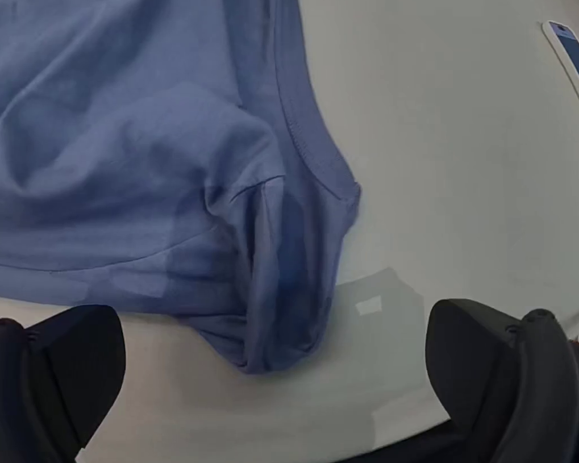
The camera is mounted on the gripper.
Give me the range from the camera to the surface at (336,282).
About 14.0 centimeters.

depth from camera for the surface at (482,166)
About 16.8 centimeters.

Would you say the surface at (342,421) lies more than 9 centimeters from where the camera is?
Yep.

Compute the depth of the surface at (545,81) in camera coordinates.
About 20.3 centimeters.

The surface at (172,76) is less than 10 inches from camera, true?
Yep.

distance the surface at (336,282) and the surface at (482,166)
About 11.3 centimeters.

